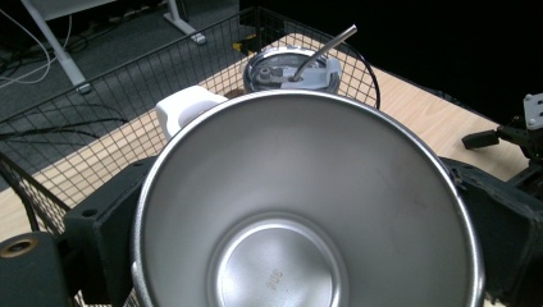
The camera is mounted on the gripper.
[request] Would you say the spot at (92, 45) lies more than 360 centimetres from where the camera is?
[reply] No.
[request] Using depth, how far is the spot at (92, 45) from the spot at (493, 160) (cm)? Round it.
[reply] 212 centimetres.
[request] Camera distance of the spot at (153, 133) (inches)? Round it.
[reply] 17 inches.
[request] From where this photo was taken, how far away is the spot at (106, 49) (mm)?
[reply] 1735 millimetres.
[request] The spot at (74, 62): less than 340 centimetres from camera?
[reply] Yes.
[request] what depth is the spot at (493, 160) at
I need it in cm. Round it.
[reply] 40 centimetres.
